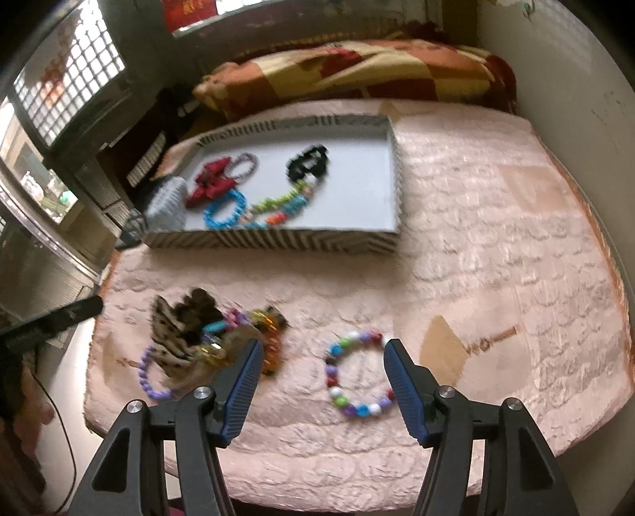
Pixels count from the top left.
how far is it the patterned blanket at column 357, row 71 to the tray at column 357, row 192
about 26.7 cm
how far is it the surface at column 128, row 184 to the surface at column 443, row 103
about 67.3 cm
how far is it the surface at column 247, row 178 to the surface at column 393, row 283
about 23.7 cm
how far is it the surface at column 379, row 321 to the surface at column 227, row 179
about 25.9 cm
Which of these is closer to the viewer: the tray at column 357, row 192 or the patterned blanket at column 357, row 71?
the tray
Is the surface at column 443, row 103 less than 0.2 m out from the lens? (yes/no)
no
